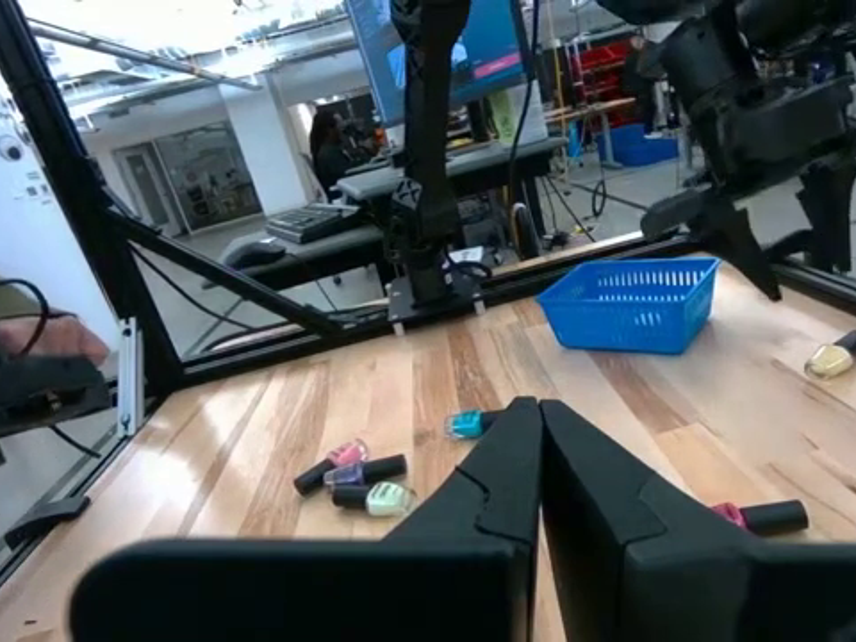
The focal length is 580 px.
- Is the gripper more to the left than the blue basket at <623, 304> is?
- yes
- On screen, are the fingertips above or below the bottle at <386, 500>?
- above
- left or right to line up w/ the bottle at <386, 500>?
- left
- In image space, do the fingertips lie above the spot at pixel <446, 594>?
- yes
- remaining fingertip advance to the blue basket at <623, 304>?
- 39.5 centimetres
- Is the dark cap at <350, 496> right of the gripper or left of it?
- left
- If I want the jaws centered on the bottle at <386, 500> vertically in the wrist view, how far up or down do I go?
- 20.0 centimetres down
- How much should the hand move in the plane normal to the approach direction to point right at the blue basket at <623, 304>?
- 11.1 centimetres right and 11.1 centimetres down
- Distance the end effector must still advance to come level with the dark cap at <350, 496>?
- 24.6 centimetres
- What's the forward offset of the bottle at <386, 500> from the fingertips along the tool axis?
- 23.4 centimetres
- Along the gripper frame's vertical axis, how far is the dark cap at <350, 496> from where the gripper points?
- 20.6 centimetres down
